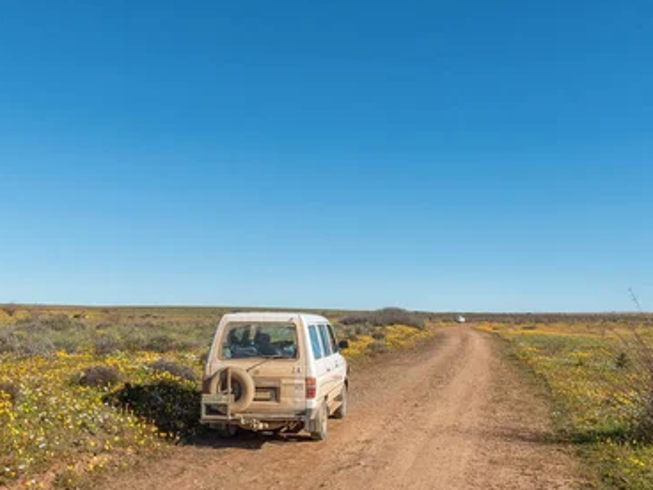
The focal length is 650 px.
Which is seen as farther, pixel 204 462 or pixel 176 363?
pixel 176 363

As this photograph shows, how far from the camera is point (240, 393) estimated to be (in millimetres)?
11592

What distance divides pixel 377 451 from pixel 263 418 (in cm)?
219

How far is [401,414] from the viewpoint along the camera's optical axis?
16.4m

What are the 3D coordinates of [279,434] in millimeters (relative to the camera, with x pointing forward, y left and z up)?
(13261, 978, -3815)

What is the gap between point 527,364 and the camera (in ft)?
103

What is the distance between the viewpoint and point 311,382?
11.7 metres

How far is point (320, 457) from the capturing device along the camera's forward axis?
1151cm

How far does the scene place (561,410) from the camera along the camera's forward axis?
58.6ft

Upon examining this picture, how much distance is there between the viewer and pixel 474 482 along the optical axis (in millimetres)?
10448

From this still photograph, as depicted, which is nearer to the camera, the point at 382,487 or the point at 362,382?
the point at 382,487

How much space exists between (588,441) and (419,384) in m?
9.41

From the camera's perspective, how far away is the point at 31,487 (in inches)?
337

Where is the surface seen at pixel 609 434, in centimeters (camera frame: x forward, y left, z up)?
(1419, -577, -388)

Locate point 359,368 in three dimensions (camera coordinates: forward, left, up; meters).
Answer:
(28.62, -1.35, -5.33)

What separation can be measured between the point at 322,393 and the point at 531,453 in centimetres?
406

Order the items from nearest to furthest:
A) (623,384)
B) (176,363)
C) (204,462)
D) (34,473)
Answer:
(34,473) → (204,462) → (176,363) → (623,384)

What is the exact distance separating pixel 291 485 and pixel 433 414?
7.75m

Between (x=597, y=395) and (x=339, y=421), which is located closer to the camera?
(x=339, y=421)

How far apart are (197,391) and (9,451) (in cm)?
651

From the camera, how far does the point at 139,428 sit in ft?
39.8

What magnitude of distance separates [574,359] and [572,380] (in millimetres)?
10726

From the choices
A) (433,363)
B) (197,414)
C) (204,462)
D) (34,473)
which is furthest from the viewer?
(433,363)
